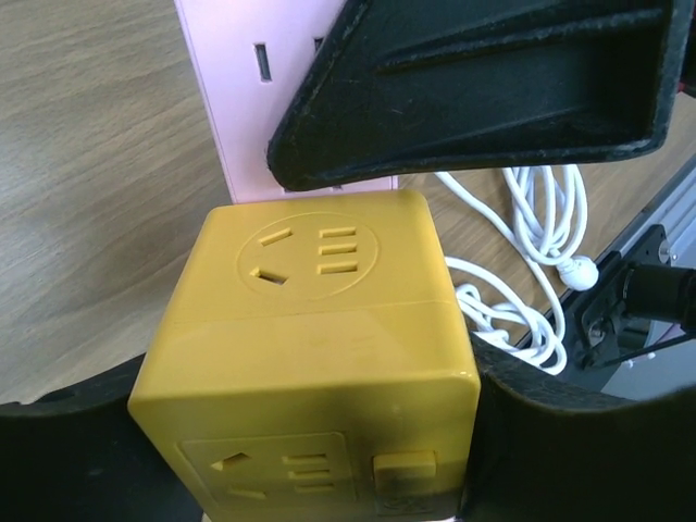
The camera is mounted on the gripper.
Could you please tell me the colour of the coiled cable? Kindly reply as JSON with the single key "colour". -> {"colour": "white"}
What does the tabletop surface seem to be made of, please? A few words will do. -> Wood or wood-effect laminate
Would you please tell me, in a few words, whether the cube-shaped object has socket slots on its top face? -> Yes, it does.
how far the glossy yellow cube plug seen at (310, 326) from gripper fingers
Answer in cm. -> 7.1 centimetres
